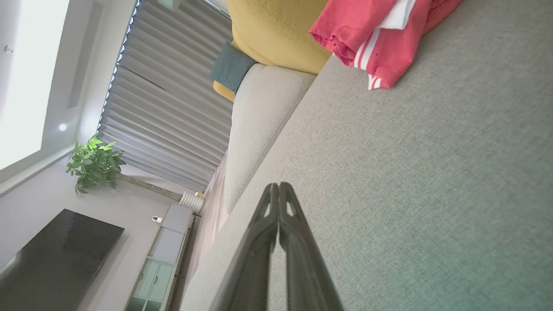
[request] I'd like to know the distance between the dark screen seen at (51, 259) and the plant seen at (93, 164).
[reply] about 1.35 meters
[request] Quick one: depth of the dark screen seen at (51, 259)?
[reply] about 1.92 meters
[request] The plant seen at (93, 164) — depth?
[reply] about 2.82 meters
